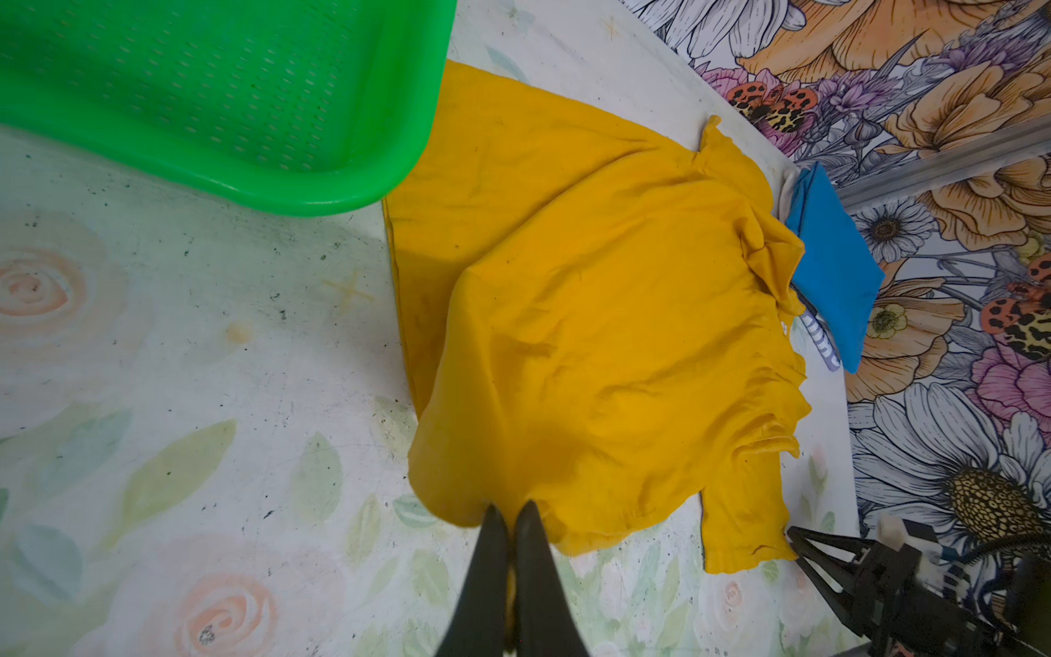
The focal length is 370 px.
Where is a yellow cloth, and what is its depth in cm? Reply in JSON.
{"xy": [596, 258], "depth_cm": 35.8}
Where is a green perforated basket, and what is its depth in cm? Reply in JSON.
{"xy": [271, 103], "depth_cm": 23.4}
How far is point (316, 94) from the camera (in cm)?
25.0
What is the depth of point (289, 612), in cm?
20.1
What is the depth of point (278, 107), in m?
0.236
